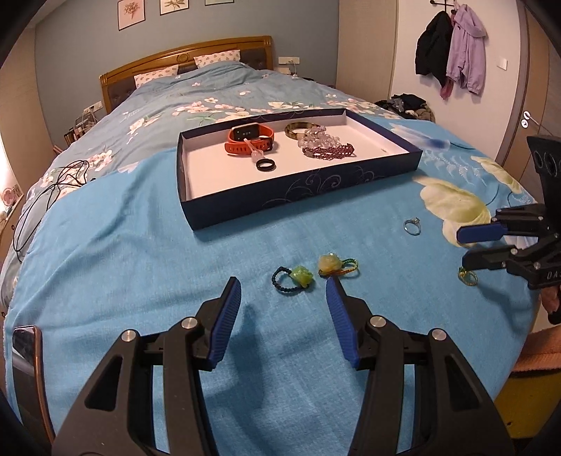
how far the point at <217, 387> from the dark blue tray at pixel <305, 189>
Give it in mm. Approx. 176 mm.
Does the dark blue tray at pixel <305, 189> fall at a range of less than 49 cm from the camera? Yep.
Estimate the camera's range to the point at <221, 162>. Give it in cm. Approx. 26.0 cm.
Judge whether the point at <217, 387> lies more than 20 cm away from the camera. Nope.
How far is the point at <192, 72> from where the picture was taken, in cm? Approx. 143.3 cm.
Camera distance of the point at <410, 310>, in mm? Approx. 125 mm.
